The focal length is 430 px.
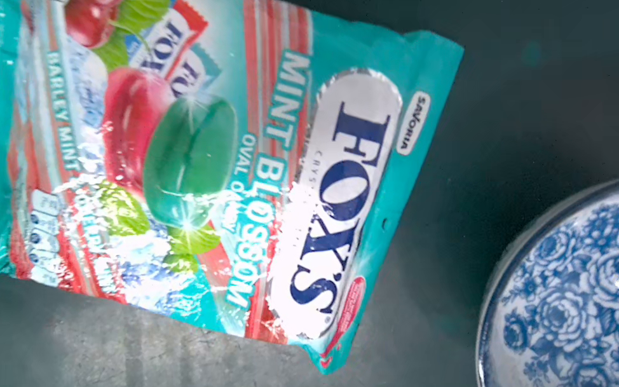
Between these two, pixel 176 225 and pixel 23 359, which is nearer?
pixel 176 225

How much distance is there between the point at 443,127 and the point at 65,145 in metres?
0.154

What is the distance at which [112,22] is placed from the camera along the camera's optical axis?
15.1 centimetres

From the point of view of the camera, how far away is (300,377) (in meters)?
0.206

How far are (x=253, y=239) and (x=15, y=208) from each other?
99 mm

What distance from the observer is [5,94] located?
0.158 metres

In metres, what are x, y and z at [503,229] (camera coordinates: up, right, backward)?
(-0.015, 0.085, -0.200)

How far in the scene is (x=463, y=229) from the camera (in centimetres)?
19.8

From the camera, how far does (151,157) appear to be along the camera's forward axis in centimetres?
15.7

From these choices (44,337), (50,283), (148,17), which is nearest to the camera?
(148,17)

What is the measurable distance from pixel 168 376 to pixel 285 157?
12.0cm

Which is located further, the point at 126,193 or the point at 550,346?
the point at 550,346

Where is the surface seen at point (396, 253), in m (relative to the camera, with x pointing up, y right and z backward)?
(-0.026, 0.038, -0.198)

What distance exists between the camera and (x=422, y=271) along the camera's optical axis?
0.658 ft

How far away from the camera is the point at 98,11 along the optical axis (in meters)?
0.150

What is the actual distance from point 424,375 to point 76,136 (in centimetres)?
18.4

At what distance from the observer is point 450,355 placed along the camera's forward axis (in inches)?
8.23

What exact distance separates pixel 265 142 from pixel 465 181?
9.2 centimetres

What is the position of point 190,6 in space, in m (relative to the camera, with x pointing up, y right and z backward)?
(0.062, -0.043, -0.152)

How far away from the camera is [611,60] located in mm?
189

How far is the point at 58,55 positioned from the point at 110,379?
14.1 cm

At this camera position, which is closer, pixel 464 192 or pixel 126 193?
pixel 126 193

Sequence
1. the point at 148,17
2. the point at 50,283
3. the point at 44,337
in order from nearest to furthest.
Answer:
the point at 148,17 → the point at 50,283 → the point at 44,337
